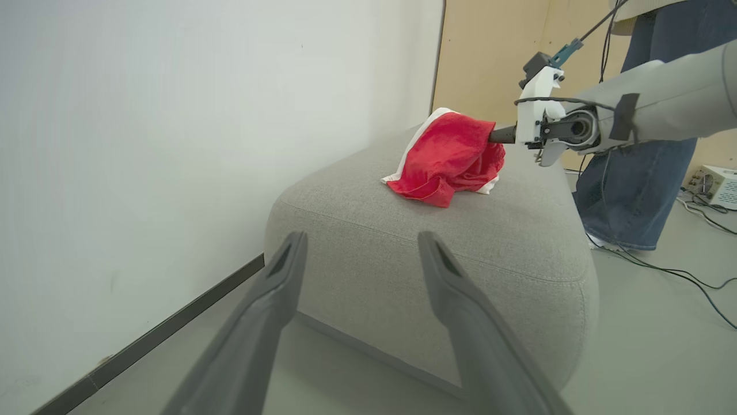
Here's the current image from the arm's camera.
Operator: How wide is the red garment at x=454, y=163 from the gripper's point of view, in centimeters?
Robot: 12.9
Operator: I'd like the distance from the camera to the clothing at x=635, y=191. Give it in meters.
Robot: 0.814
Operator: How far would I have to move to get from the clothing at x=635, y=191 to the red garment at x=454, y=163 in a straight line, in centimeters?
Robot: 79.7
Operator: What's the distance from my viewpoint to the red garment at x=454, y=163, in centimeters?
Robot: 40.7
